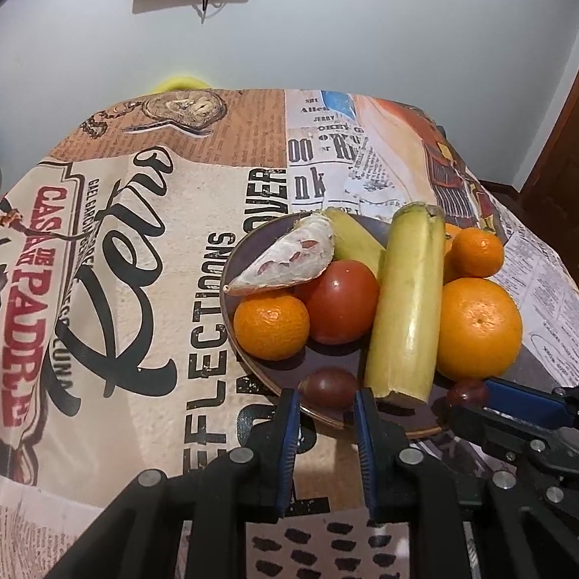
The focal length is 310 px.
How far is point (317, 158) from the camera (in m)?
0.331
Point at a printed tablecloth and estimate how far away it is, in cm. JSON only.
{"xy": [130, 296], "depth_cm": 17.7}
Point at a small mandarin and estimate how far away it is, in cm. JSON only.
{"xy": [271, 324], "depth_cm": 13.6}
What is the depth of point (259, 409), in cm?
15.0
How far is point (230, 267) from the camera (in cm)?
18.2
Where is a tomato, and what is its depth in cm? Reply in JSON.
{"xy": [342, 301], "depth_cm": 15.5}
